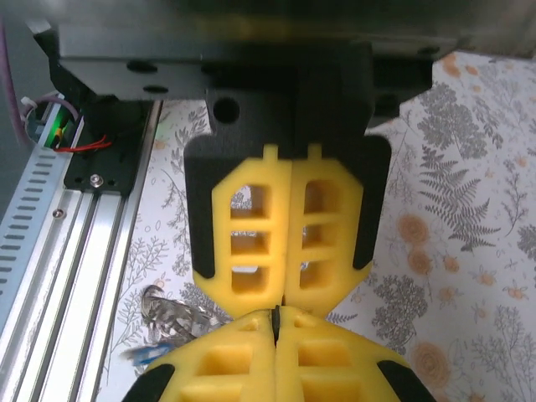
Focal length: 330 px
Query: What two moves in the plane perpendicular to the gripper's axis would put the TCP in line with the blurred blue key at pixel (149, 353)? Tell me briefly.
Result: Move 110 mm left and 178 mm down.
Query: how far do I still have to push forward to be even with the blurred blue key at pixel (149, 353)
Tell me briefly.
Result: 140 mm along the approach axis.
